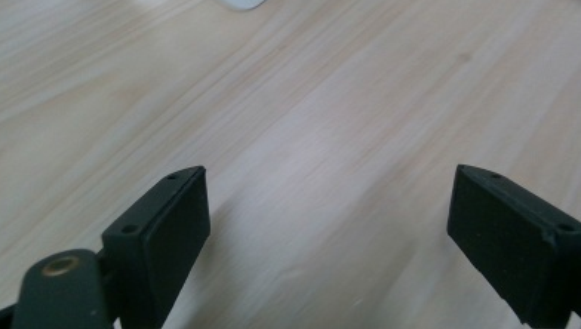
Q1. I need to know which of the spot at (337, 101) and the spot at (432, 226) is farther from the camera. Return JSON.
A1. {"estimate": "spot at (337, 101)"}

Q2. The spot at (140, 18) or the spot at (316, 274), farther from camera? Return JSON.
A2. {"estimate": "spot at (140, 18)"}

Q3. distance camera the spot at (193, 61)
Give it in m. Return JSON.
A3. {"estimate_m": 0.141}

Q4. What is the distance between the camera and the spot at (92, 122)? Give it in m. Return JSON.
A4. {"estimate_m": 0.126}

Q5. distance camera the spot at (420, 15)
Give it in m. Return JSON.
A5. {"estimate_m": 0.159}

Q6. If you measured straight from the spot at (92, 122) to the spot at (432, 226) with a ruler, what would you get? Give it in m. Return JSON.
A6. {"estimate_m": 0.135}

